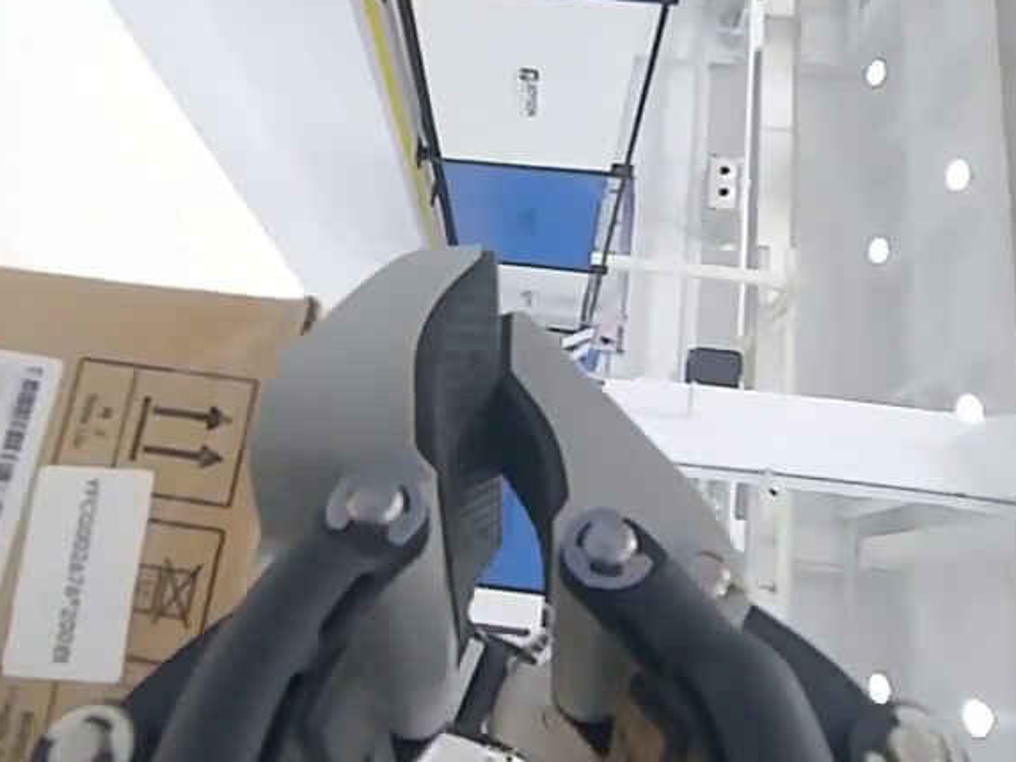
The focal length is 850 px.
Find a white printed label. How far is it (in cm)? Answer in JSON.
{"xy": [84, 533], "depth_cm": 20.8}
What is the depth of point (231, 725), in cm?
7.0
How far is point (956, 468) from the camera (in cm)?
487.9
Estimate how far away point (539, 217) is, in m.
4.851
